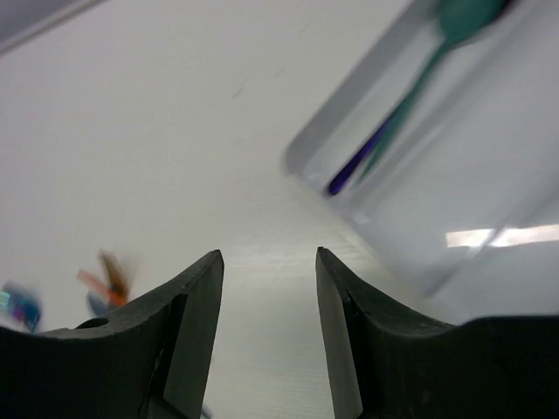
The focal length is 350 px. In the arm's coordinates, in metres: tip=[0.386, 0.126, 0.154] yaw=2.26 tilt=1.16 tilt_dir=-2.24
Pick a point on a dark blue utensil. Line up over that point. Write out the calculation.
Dark blue utensil: pixel (353, 169)
Spot straight below the gripper: (349, 271)
Error right in the picture ≈ 0.009 m
Error up in the picture ≈ 0.078 m
Picture right, in the arm's axes = (cos(yaw), sin(yaw)) = (cos(2.26), sin(2.26)) = (-0.636, 0.772)
Picture up, in the arm's axes = (-sin(yaw), cos(yaw)) = (-0.772, -0.636)
Move = error right · picture right + error up · picture up = 0.009 · (-0.636, 0.772) + 0.078 · (-0.772, -0.636) = (-0.066, -0.043) m
Goal = tip + move = (0.386, 0.126) + (-0.066, -0.043) = (0.320, 0.083) m
Distance to move = √((-0.066)² + (-0.043)²) = 0.079 m
Already lined up (within 0.02 m)? 0.079 ≥ 0.02, so no
